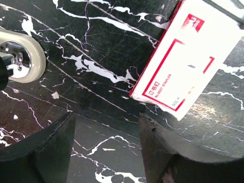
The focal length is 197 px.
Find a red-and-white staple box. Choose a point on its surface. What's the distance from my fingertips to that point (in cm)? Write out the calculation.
Where the fingertips would meet: pixel (106, 117), depth ≈ 14.9 cm
Red-and-white staple box: pixel (183, 65), depth ≈ 12.1 cm
Forward = object depth − fingertip depth = 12.1 − 14.9 = -2.8 cm
Right of the fingertips ≈ 4.8 cm
Down from the fingertips ≈ -3.6 cm
Total distance = √(forward² + right² + down²) = √((-2.8)² + 4.8² + (-3.6)²) = 6.6 cm
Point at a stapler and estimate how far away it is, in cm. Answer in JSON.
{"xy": [27, 45], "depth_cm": 14.1}
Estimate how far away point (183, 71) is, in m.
0.122
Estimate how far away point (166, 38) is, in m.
0.117
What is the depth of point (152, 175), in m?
0.105
